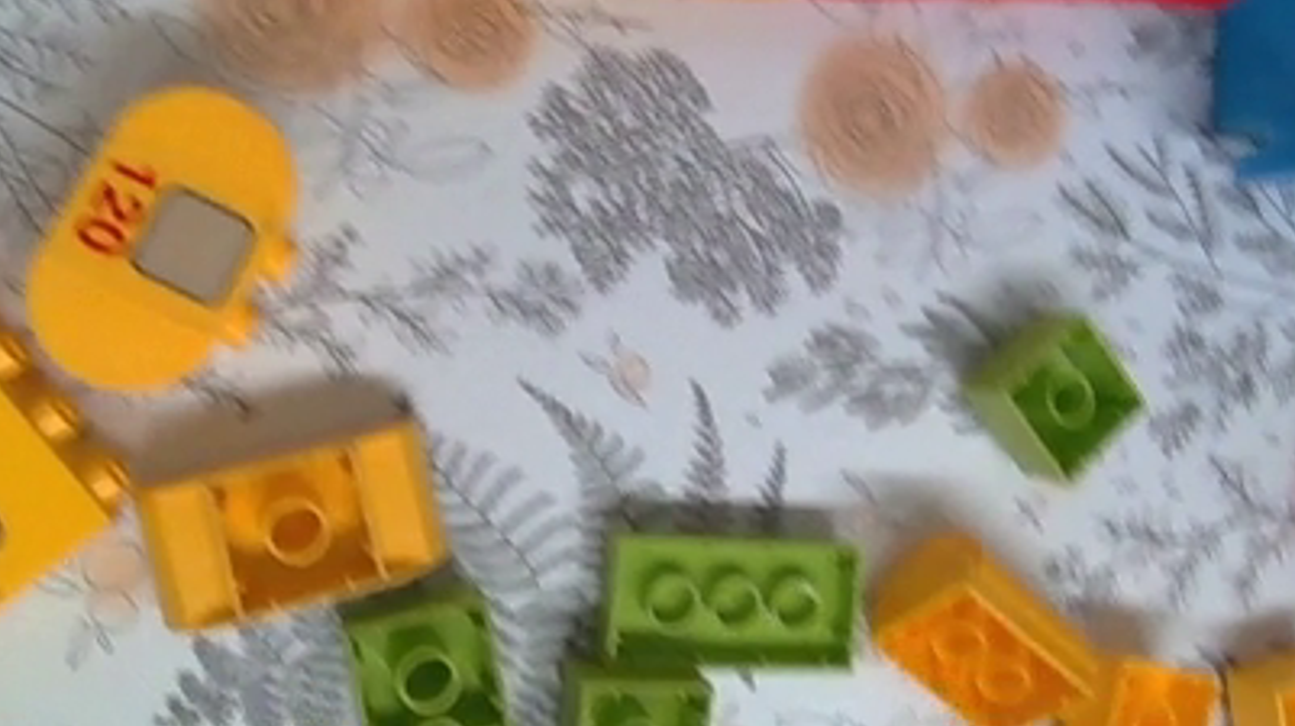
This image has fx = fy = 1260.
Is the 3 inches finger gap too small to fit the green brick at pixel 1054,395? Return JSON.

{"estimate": false}

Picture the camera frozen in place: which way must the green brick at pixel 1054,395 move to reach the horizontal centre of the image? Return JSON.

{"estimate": "left"}

